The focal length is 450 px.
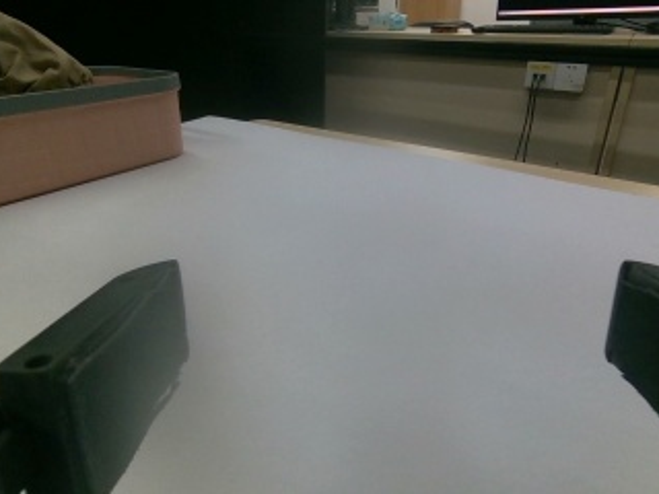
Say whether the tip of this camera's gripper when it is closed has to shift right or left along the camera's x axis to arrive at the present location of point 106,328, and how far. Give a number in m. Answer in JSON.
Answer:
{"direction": "left", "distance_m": 0.048}

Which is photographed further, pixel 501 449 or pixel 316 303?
pixel 316 303

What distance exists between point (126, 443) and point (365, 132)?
5.856 ft

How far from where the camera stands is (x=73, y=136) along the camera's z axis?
0.43 metres

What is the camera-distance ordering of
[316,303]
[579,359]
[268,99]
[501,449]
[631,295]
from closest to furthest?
[631,295] → [501,449] → [579,359] → [316,303] → [268,99]

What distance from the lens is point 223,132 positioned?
2.022 feet

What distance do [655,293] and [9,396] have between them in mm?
97

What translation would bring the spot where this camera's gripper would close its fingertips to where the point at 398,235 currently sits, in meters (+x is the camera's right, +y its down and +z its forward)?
(0.036, -0.015, 0.217)

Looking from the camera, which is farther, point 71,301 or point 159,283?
point 71,301

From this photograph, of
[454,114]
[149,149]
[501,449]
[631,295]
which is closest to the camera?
[631,295]

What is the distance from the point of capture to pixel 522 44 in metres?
1.18

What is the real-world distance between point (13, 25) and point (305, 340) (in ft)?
1.41

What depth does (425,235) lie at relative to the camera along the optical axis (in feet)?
1.07

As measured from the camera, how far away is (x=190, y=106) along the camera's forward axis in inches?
43.85

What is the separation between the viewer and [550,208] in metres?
0.36

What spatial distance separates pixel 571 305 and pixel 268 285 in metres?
0.18

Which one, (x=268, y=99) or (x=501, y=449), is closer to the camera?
(x=501, y=449)

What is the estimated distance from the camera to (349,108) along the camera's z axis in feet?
5.83

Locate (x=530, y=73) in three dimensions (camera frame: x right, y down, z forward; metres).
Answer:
(0.616, -0.533, 1.331)

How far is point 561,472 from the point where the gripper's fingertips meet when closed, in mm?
113

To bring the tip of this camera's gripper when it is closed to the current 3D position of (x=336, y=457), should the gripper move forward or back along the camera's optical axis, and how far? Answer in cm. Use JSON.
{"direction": "forward", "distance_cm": 5.9}

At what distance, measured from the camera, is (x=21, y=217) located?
39.2 centimetres

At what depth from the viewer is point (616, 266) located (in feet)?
0.91

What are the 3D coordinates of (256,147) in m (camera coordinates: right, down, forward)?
(-0.088, -0.121, 0.550)

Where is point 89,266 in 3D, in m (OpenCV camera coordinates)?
(-0.162, 0.013, 0.313)

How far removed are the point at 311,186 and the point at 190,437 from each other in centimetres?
28.0

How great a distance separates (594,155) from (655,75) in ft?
0.86
